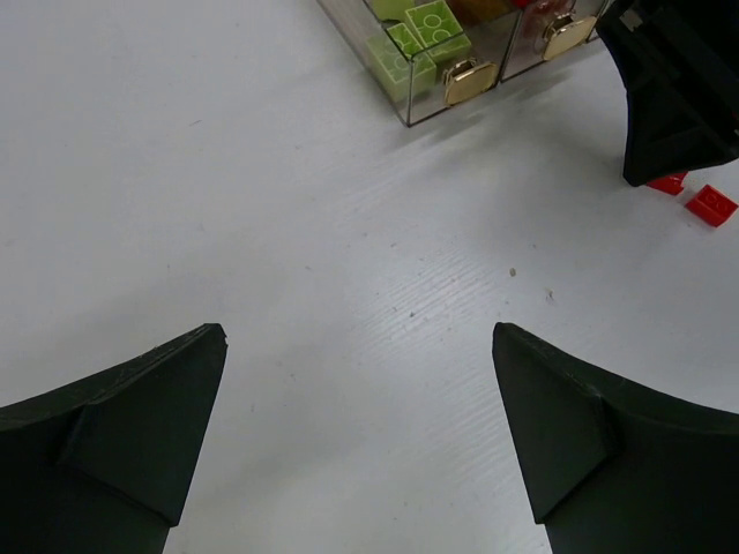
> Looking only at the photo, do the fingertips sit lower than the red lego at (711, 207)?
Yes.
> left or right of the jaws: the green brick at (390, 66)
Right.
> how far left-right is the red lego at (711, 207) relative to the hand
8.9in right.
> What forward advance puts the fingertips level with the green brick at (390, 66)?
8.6in.
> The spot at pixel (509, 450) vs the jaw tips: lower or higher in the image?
Lower.
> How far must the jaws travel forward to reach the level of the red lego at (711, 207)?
5.5in.
